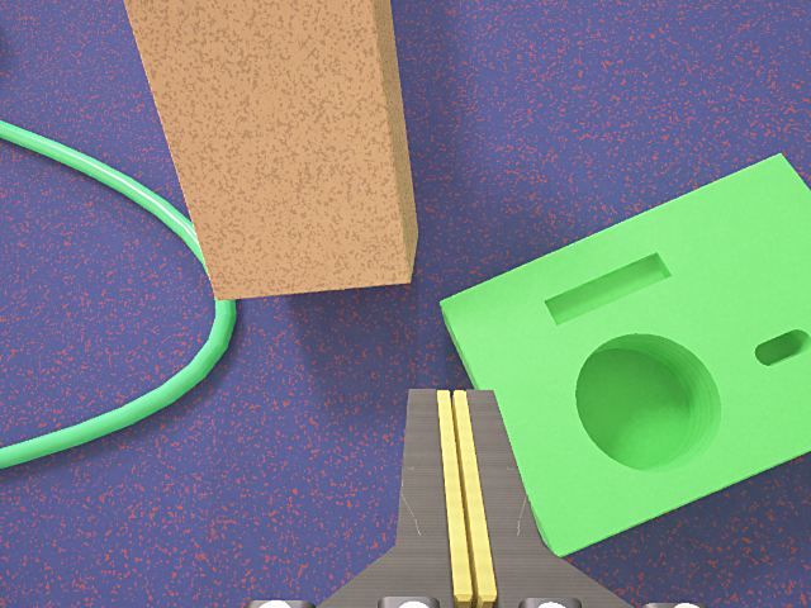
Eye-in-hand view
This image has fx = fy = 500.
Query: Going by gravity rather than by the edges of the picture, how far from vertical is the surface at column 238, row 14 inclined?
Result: 49 deg
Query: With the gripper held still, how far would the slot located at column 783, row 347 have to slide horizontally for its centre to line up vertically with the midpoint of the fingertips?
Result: 3.4 inches
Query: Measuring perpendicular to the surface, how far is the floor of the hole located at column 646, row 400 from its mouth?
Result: 0.8 inches
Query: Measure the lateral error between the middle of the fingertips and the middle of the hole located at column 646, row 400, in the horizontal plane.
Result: 1.9 inches
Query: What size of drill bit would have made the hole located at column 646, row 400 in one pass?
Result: 1.4 inches
